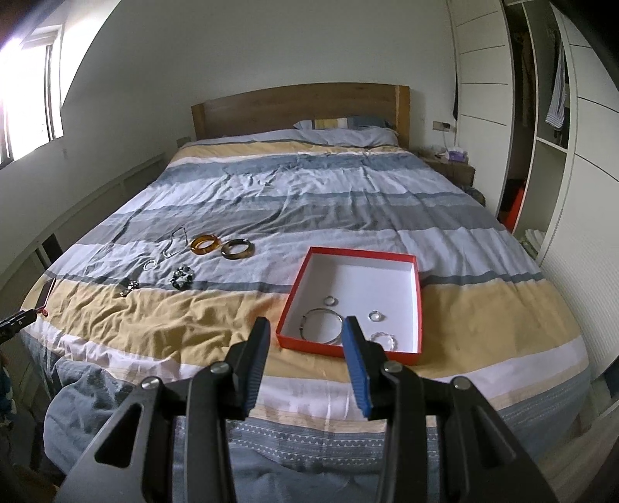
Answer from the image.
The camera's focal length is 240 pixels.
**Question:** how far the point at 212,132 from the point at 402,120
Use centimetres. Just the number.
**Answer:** 162

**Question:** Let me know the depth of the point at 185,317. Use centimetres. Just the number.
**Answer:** 37

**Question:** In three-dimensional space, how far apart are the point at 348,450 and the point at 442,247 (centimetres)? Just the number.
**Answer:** 45

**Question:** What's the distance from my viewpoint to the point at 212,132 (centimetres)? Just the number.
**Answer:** 178

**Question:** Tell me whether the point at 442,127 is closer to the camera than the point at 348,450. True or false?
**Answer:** false

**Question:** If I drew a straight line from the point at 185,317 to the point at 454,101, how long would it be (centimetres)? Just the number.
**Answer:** 237

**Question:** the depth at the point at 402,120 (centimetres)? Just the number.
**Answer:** 157

